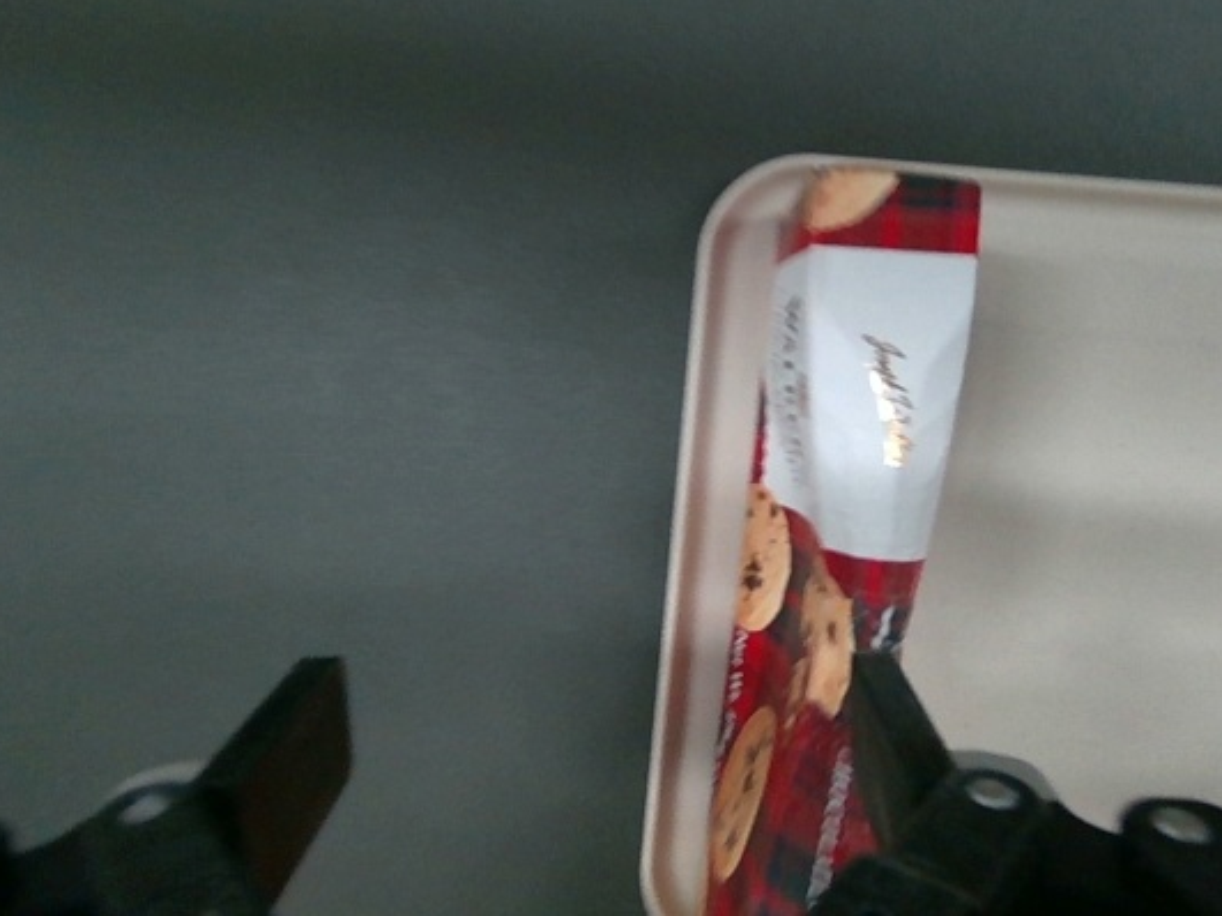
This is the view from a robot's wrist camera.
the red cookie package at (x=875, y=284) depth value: 206 mm
